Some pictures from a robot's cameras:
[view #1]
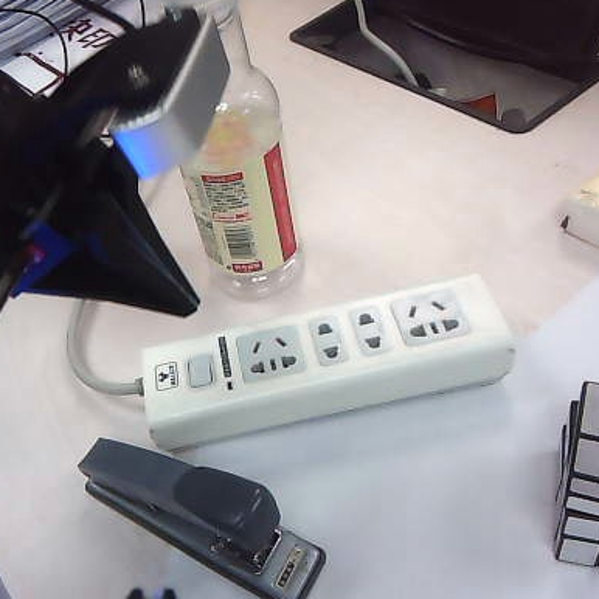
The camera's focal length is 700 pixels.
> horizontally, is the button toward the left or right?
left
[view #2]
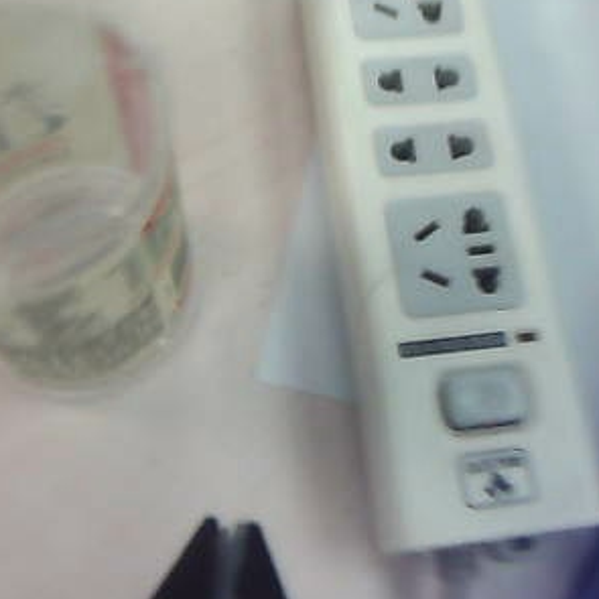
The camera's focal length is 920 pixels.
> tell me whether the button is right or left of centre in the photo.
right
